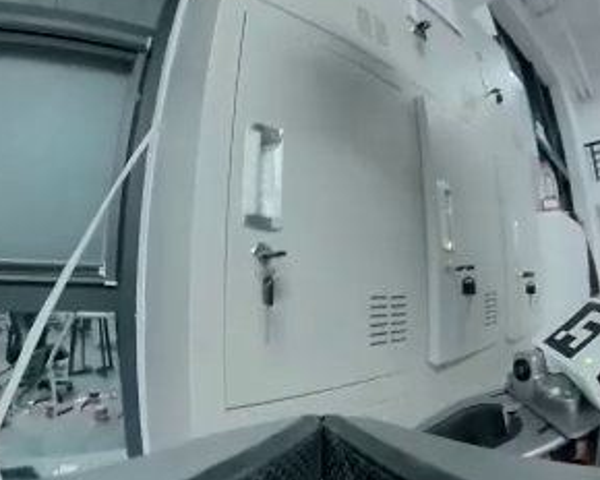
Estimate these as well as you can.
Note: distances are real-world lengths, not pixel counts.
Q: The spot at pixel <290, 443> to the spot at pixel <224, 234>, how far?
A: 22.9 centimetres
Q: The spot at pixel <129, 394> to the spot at pixel <154, 44>, how far?
A: 113.5 centimetres
Q: The spot at pixel <547, 232> to the spot at pixel <592, 183>, how far?
A: 580.6 centimetres
Q: Work out how far the spot at pixel <224, 234> is from the camera's viewpoint.
A: 29.2 centimetres
Q: Does the spot at pixel <398, 305> lie beyond 30 centimetres of the camera? True or false?
A: true
